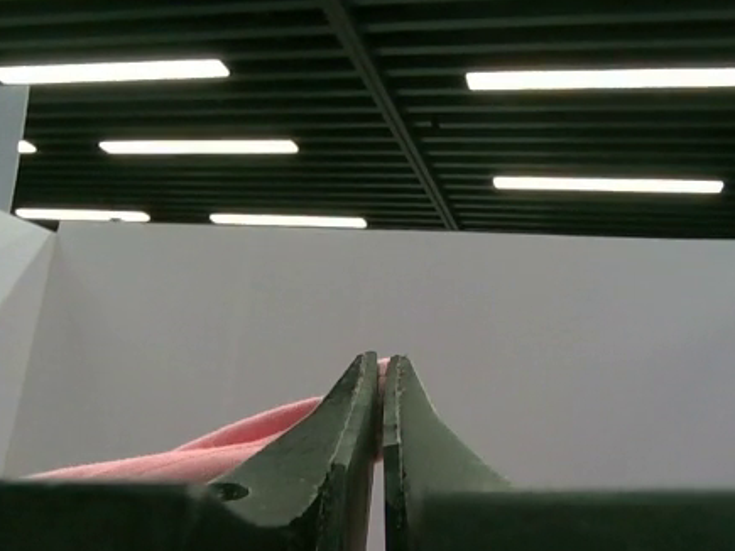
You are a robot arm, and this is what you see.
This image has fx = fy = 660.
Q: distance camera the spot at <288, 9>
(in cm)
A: 230.8 cm
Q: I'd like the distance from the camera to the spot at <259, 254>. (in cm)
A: 111.2 cm
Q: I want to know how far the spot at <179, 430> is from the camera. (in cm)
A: 108.0 cm
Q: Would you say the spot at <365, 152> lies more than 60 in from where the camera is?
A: yes
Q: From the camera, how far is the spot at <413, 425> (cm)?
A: 10.2 cm
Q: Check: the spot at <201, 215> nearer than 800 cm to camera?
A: yes
